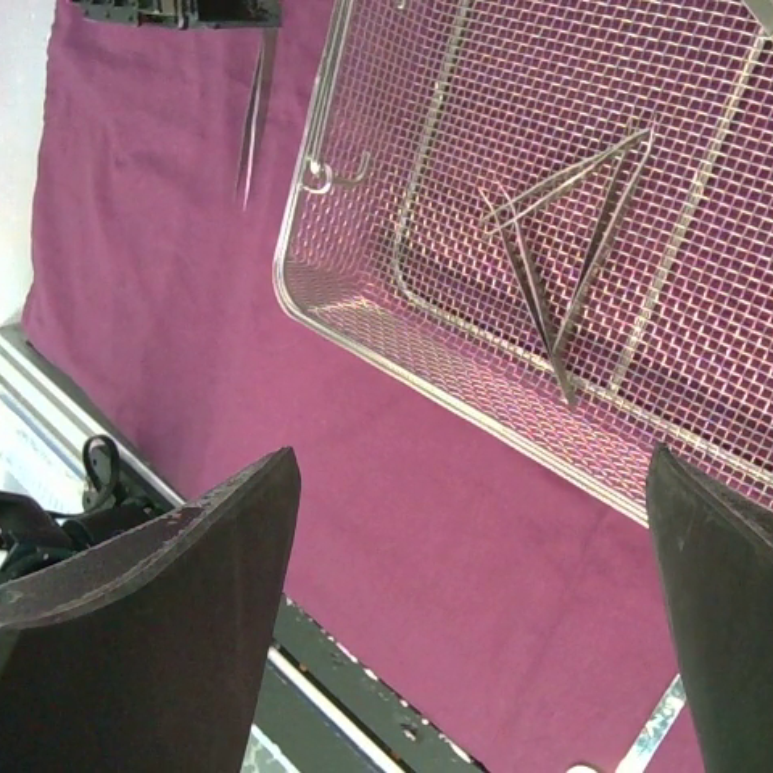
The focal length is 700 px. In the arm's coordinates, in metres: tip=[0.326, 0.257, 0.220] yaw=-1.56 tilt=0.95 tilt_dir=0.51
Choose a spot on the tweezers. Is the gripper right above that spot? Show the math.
Tweezers: pixel (520, 261)
Where the gripper would land: (718, 390)
Gap right in the picture ≈ -0.101 m
Gap up in the picture ≈ 0.062 m
Picture right, in the arm's axes = (cos(yaw), sin(yaw)) = (cos(-1.56), sin(-1.56)) = (0.011, -1.000)
Picture up, in the arm's axes = (-sin(yaw), cos(yaw)) = (1.000, 0.011)
Move = gap right × picture right + gap up × picture up = -0.101 × (0.011, -1.000) + 0.062 × (1.000, 0.011) = (0.061, 0.102) m
New position = tip + move = (0.326, 0.257) + (0.061, 0.102) = (0.387, 0.359) m
Length of the move = √(0.061² + 0.102²) = 0.119 m
Lined up (within 0.02 m)? 0.119 ≥ 0.02, so no
